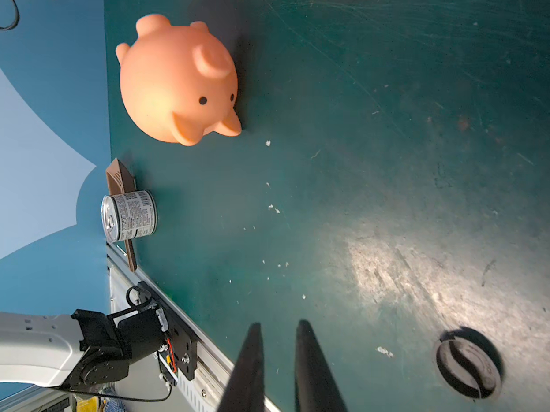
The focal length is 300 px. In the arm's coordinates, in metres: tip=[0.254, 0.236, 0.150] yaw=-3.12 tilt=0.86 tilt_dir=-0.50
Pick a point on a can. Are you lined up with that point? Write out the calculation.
Can: at (128, 218)
Where the gripper would land if lowered straight down: (427, 249)
Error right in the picture ≈ -0.420 m
Error up in the picture ≈ -0.036 m (as if seen from straight overhead; perspective puts the point's pixel above the landing spot)
Picture right, in the arm's axes = (cos(yaw), sin(yaw)) = (cos(-3.12), sin(-3.12)) = (-1.000, -0.022)
Picture up, in the arm's axes = (-sin(yaw), cos(yaw)) = (0.022, -1.000)
Move = error right × picture right + error up × picture up = -0.420 × (-1.000, -0.022) + (-0.036) × (0.022, -1.000) = (0.419, 0.045) m
Goal = tip + move = (0.254, 0.236) + (0.419, 0.045) = (0.673, 0.281) m
Length of the move = √(0.419² + 0.045²) = 0.421 m
Lined up (within 0.02 m)? 0.421 ≥ 0.02, so no
